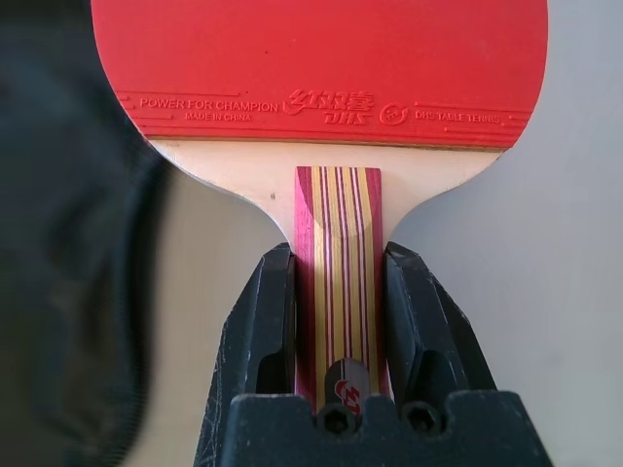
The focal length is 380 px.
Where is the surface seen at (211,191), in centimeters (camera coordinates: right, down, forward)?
(-4.8, -2.1, 19.4)

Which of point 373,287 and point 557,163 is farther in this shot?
point 557,163

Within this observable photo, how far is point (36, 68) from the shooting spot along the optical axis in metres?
0.213

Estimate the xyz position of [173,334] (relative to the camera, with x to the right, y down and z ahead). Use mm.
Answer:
(-58, 44, 166)

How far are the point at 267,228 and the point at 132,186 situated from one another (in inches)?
2.70

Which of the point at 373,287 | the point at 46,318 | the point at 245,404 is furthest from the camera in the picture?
the point at 46,318

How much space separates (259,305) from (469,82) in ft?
0.304

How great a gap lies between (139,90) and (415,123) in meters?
0.082

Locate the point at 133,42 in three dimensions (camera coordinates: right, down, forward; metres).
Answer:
(-0.050, -0.055, 0.110)

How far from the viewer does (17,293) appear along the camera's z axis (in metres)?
0.163

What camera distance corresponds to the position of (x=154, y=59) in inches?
4.34

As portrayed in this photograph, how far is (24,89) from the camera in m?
0.207

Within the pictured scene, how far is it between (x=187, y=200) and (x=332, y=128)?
0.103 meters

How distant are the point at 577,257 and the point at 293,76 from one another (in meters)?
0.171

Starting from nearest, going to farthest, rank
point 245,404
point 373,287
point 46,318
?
1. point 245,404
2. point 373,287
3. point 46,318

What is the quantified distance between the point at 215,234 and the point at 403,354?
11.9cm

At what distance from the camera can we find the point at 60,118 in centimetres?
20.1

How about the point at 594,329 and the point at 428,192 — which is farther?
the point at 594,329

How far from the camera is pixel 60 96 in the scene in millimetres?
206

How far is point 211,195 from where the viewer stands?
19.3cm

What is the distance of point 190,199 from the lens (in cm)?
19.1

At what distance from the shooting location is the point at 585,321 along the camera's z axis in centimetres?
17.9

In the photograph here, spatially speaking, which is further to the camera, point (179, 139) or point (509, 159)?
point (509, 159)
